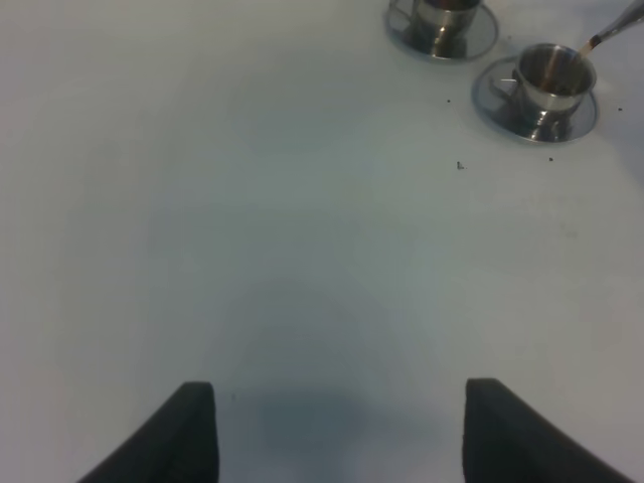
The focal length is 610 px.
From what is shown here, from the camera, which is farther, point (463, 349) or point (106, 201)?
point (106, 201)

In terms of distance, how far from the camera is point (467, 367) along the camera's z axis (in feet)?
1.272

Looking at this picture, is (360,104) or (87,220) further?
(360,104)

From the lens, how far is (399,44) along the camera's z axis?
559 millimetres

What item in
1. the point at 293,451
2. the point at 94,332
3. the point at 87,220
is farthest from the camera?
the point at 87,220

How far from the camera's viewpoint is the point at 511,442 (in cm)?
9.6

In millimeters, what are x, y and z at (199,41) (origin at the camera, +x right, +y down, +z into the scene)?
(-114, -182, 548)

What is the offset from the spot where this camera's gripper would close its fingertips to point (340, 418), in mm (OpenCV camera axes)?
(4, 73, 243)

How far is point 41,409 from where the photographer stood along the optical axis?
364mm

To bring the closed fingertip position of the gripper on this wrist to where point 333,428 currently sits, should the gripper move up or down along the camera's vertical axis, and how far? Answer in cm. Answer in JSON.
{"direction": "down", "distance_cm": 7.8}

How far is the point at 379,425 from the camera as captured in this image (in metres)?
0.366

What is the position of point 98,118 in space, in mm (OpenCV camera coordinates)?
(-184, -102, 493)

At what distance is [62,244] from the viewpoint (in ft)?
1.401

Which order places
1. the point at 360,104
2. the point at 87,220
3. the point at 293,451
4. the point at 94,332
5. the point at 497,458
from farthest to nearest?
the point at 360,104
the point at 87,220
the point at 94,332
the point at 293,451
the point at 497,458

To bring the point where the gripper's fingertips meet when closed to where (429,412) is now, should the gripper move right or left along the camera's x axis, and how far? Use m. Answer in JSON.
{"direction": "right", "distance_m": 0.058}

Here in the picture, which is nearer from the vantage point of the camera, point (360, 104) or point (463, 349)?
point (463, 349)

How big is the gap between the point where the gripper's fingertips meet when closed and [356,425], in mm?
254

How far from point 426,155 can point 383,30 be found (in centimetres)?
15.4

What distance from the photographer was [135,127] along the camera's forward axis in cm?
48.9

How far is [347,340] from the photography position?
1.296ft

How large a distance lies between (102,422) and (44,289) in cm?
10.4

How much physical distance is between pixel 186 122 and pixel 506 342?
0.977 ft

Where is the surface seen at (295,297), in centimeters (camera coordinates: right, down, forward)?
(-2.2, 3.5, 41.1)

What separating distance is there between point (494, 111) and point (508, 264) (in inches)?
5.71

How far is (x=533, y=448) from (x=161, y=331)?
1.091 feet

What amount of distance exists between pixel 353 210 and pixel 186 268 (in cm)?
12.8

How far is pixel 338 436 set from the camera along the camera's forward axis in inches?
14.21
